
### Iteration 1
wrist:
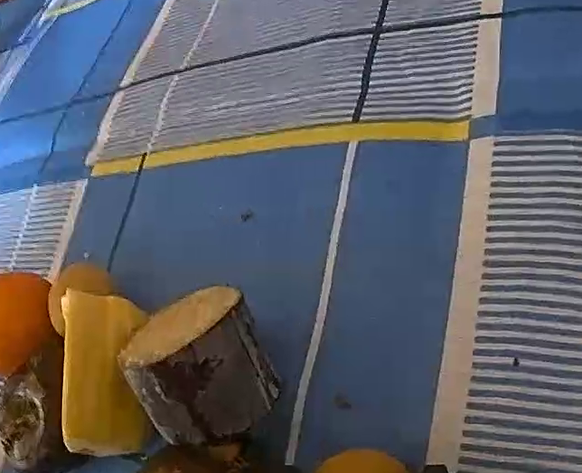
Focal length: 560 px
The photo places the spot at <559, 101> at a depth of 14.0 centimeters.
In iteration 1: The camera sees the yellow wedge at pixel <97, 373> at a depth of 14.4 centimeters.

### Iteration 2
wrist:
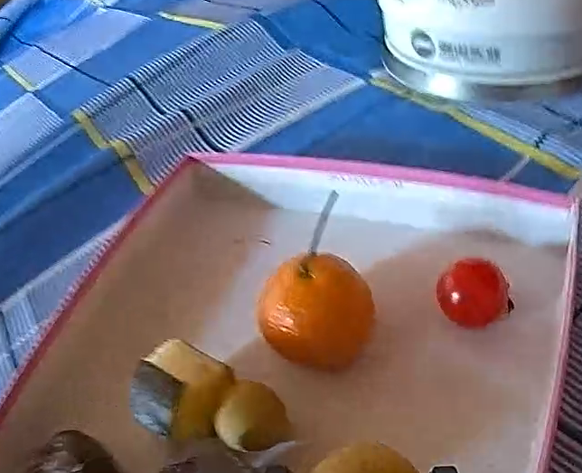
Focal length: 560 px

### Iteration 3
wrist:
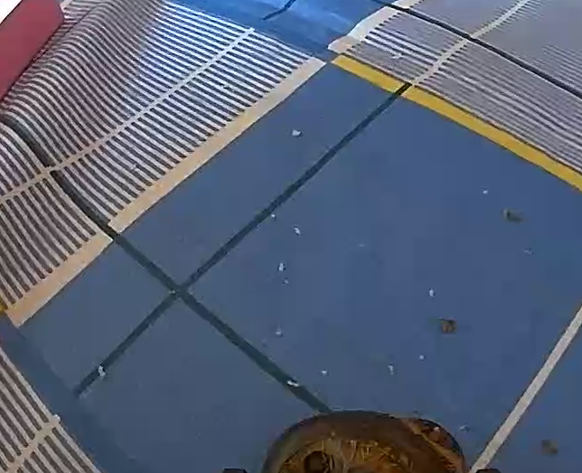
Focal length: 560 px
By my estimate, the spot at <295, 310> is 15.2 centimeters from the camera.
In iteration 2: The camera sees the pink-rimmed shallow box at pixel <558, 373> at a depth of 14.7 centimeters.
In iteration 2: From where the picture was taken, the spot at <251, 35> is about 41.4 centimeters away.
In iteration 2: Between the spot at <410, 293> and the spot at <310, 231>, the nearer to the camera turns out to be the spot at <410, 293>.
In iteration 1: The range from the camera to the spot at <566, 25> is 15.0 centimeters.
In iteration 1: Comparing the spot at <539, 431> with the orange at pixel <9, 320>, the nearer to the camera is the spot at <539, 431>.
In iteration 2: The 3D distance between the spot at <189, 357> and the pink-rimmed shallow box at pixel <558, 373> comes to 11.8 centimeters.
